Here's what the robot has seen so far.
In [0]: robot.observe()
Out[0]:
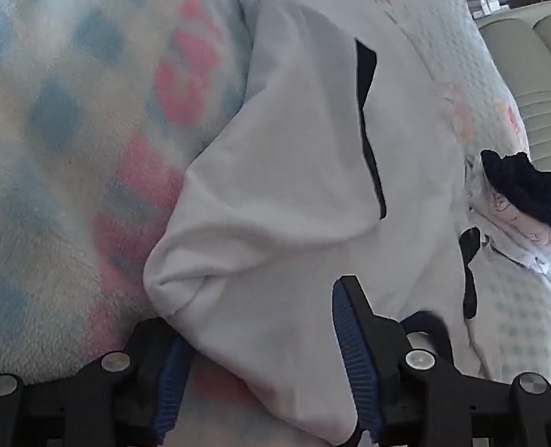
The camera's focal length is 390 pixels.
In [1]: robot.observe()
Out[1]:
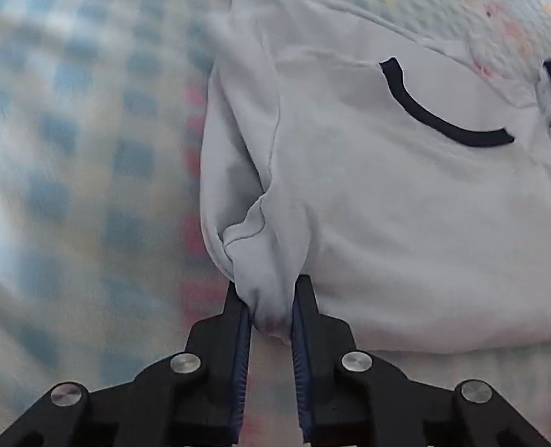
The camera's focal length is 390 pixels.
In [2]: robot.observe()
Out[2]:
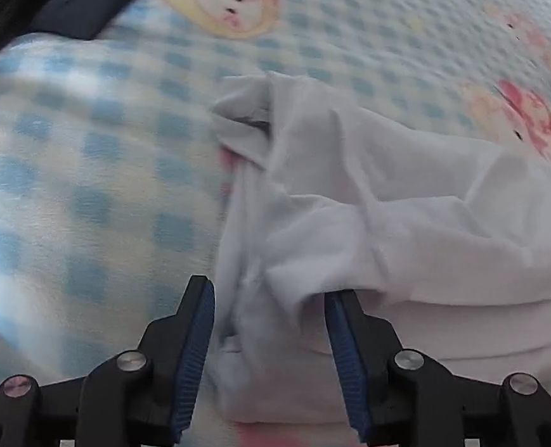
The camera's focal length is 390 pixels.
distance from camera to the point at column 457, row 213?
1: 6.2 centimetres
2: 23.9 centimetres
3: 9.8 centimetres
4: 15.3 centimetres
4
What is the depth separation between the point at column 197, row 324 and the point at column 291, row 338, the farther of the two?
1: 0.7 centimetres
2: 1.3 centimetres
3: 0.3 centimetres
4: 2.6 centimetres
4
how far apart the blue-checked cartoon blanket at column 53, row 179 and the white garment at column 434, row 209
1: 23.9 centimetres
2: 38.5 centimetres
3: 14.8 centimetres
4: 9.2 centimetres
3
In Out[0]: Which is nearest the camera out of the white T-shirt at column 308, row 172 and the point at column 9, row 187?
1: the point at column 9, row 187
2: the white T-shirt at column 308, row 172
1
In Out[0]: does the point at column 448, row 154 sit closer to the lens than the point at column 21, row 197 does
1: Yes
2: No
2
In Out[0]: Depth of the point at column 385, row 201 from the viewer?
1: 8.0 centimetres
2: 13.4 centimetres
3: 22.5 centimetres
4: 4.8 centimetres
3
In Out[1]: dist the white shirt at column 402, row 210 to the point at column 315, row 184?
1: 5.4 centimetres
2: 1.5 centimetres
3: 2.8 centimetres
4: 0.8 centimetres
1
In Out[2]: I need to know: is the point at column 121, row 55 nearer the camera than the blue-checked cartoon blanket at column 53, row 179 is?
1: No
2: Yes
1
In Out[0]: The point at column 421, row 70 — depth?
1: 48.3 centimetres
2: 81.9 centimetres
1
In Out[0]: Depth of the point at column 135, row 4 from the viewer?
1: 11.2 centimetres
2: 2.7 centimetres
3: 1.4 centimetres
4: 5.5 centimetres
1
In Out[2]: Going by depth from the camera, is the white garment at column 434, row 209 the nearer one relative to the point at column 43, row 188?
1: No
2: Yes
1
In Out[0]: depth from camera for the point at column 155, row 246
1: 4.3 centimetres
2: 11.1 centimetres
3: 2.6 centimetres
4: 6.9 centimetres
2
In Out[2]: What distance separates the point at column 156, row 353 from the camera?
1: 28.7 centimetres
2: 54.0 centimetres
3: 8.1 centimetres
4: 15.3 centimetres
3
